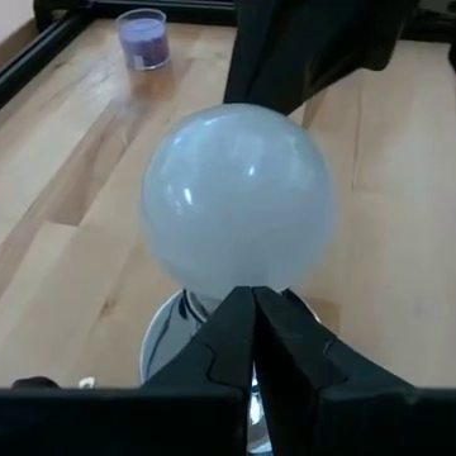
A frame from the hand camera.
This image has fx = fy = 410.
how far left or right do the fingers have to go to be in line with the small purple cup at (x=142, y=23)
No need to be exact. Use a full sentence. Answer: Centering the tool tip on the small purple cup at (x=142, y=23) calls for a sideways translation of 3 inches left.
Measure the gap from the fingertips to the bulb at (x=238, y=202). No need to be exact. Use a full sentence. Answer: The bulb at (x=238, y=202) sits 1 inch from the gripper's fingertips.
Robot, how far up or down in your own frame do you need to shift to line up with the small purple cup at (x=142, y=23)? No need to be exact. Use a full sentence. Answer: According to the wrist camera, the small purple cup at (x=142, y=23) sits relative to the claw's center line at 4 inches up.
How far forward of the tool tip is the small purple cup at (x=142, y=23), along the tool axis? No need to be exact. Use a full sentence. Answer: Ignoring sideways offset, the small purple cup at (x=142, y=23) is ahead of the fingertips along the approach axis by 15 inches.
